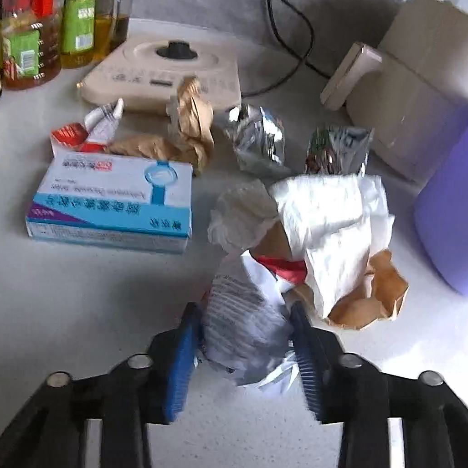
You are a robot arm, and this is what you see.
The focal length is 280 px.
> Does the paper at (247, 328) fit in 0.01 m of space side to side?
No.
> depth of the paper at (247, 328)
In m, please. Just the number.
0.104
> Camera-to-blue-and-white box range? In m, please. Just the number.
0.151
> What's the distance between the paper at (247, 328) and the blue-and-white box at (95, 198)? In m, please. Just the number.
0.117
